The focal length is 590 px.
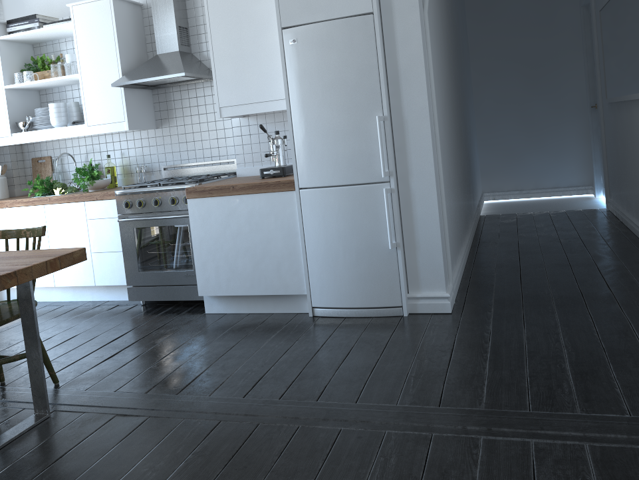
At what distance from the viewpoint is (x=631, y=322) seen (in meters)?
3.11

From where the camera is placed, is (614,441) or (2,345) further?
(2,345)

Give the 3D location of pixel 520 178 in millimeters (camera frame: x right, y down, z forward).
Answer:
(2700, -824, 7852)

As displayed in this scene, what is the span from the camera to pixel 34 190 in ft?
16.0

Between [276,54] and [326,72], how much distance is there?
0.59m

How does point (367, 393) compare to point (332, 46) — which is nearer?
point (367, 393)

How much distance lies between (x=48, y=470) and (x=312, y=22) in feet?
8.59

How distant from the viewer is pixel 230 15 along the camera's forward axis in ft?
12.7

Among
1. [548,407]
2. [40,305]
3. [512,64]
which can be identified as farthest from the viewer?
[512,64]

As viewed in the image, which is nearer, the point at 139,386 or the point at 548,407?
the point at 548,407

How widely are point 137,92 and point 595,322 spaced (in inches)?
142

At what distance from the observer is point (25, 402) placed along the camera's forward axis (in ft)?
9.61

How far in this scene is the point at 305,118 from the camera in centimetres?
352

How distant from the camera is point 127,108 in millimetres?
4459

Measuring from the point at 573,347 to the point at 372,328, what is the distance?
107cm

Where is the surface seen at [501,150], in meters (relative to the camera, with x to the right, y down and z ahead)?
(2.45, -1.20, 7.85)

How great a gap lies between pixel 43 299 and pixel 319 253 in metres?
2.68

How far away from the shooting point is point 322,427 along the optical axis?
93.9 inches

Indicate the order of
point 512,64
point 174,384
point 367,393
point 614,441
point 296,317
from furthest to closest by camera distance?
point 512,64 → point 296,317 → point 174,384 → point 367,393 → point 614,441

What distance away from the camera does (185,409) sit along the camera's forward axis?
2659mm

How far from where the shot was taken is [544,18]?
7.34 meters

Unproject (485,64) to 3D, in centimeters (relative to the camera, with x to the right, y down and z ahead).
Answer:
(224, -235, 768)

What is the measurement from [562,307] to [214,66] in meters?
2.72
